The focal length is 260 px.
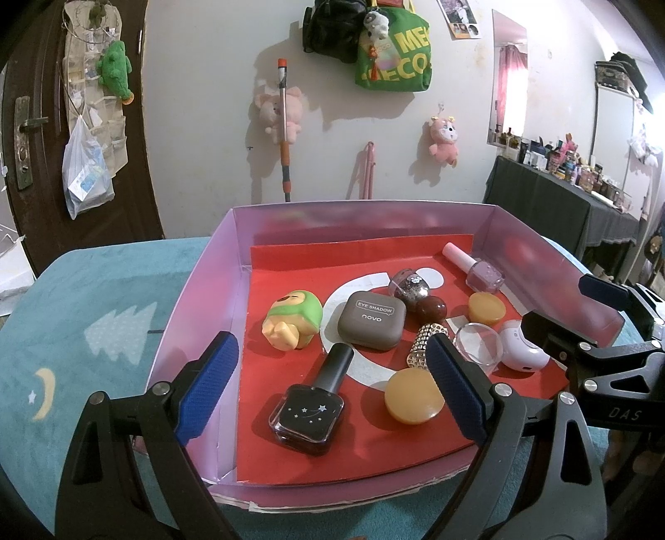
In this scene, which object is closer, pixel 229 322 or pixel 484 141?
pixel 229 322

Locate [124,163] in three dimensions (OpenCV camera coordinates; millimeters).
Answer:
(-839, -415, 730)

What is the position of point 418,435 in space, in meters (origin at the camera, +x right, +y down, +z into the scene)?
(0.052, 0.101, 0.121)

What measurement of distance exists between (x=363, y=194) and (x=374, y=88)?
0.502m

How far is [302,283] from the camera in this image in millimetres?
241

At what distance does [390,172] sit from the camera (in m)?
1.153

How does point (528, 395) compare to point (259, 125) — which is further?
point (259, 125)

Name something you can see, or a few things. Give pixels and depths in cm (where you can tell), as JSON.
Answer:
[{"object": "fuzzy teal cloth", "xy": [83, 315]}, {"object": "shallow cardboard box", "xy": [195, 286], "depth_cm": 14.3}, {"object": "pink cap", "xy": [459, 257], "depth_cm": 25.1}]

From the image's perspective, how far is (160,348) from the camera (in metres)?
0.093

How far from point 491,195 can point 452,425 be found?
1.480m

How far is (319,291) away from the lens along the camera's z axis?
0.766ft

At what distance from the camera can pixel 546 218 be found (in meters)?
0.848

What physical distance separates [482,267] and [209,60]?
1211 millimetres

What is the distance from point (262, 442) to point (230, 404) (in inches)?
1.33

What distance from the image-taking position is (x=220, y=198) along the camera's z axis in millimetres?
1115

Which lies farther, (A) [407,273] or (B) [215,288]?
(A) [407,273]

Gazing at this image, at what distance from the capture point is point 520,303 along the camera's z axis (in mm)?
220

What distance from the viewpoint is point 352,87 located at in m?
0.906
